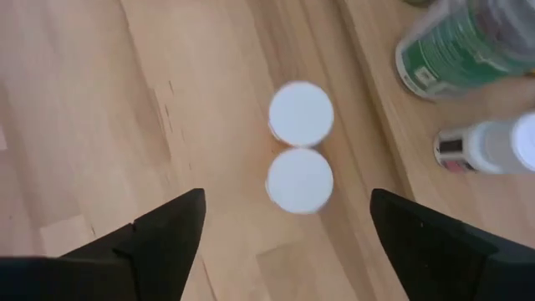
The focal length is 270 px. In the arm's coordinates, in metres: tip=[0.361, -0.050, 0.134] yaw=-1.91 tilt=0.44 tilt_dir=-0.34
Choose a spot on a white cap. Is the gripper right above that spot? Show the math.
White cap: pixel (299, 180)
Going straight down, the gripper lands at: (280, 189)
Offset right in the picture ≈ 0.013 m
Offset up in the picture ≈ 0.007 m
Picture right, in the arm's axes = (cos(yaw), sin(yaw)) = (cos(-1.91), sin(-1.91)) = (-0.333, -0.943)
Picture up, in the arm's axes = (-sin(yaw), cos(yaw)) = (0.943, -0.333)
Move = offset right × picture right + offset up × picture up = 0.013 × (-0.333, -0.943) + 0.007 × (0.943, -0.333) = (0.002, -0.015) m
Target = tip + move = (0.361, -0.050) + (0.002, -0.015) = (0.363, -0.065) m
Length of the move = √(0.002² + (-0.015)²) = 0.015 m
Lined up (within 0.02 m)? 0.015 < 0.02, so yes
